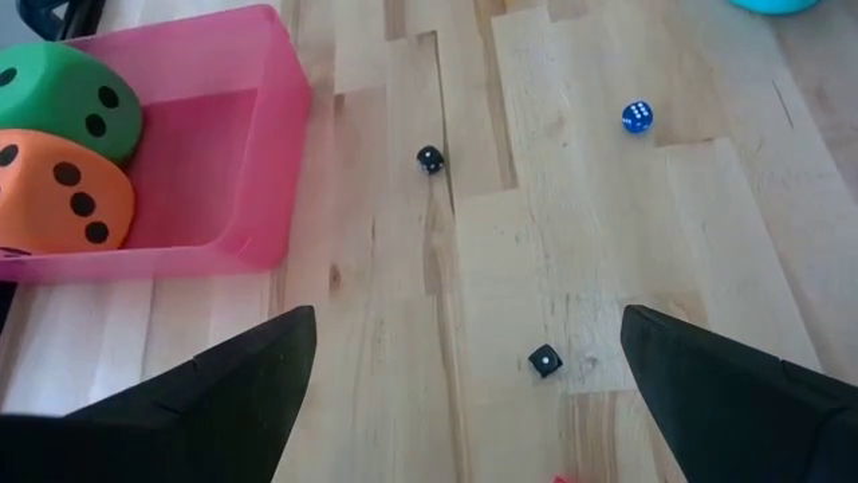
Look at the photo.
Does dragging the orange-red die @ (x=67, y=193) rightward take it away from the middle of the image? No
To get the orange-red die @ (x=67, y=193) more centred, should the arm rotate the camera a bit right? No
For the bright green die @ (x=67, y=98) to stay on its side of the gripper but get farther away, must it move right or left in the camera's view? Left
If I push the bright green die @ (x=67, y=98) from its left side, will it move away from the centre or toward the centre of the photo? Toward the centre
